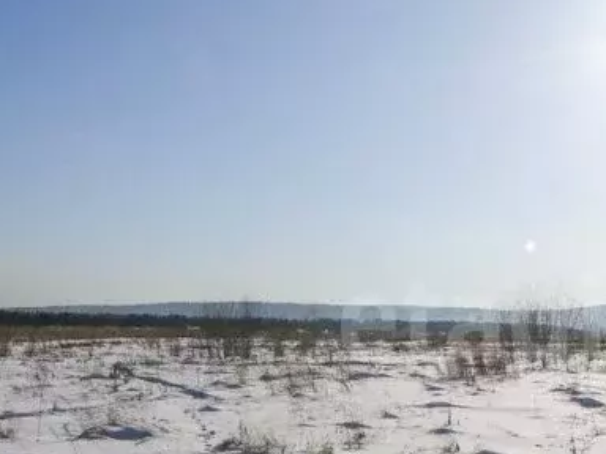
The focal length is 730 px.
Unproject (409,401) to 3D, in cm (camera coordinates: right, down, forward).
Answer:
(142, 233, 948)

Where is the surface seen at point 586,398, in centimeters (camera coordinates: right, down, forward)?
(393, 238, 946)

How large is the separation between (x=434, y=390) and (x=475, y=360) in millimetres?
4311

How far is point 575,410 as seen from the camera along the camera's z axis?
852 centimetres

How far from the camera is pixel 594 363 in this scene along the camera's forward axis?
1542cm

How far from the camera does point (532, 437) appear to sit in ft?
22.9

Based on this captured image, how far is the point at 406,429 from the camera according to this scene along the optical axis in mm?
7480

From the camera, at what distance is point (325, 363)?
15420 millimetres

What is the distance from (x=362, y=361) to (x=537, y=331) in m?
5.16

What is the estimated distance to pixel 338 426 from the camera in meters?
7.59

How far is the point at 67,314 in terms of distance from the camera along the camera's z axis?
85.0 meters

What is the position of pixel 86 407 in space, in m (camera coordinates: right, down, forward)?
(-2.43, 2.18, 9.18)

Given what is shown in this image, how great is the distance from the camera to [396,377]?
12.4 meters

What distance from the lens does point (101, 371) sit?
1365cm
